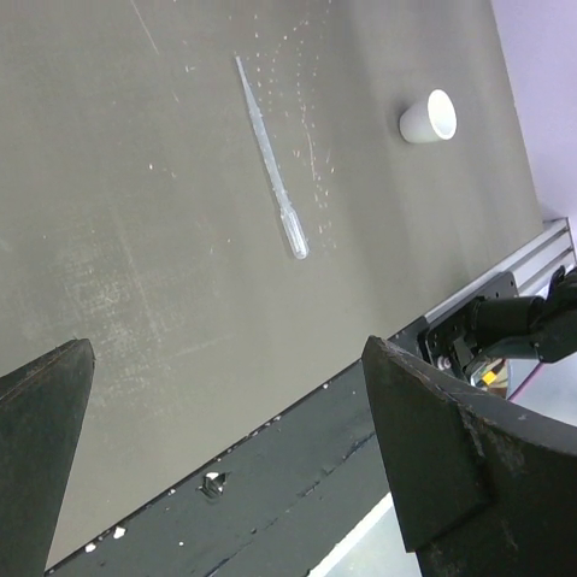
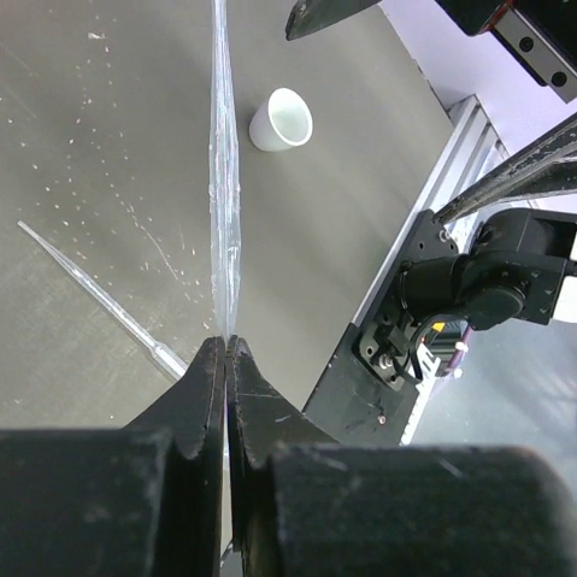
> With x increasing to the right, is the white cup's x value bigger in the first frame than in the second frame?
yes
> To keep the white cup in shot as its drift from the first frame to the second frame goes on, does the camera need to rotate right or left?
left
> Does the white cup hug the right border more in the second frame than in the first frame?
no
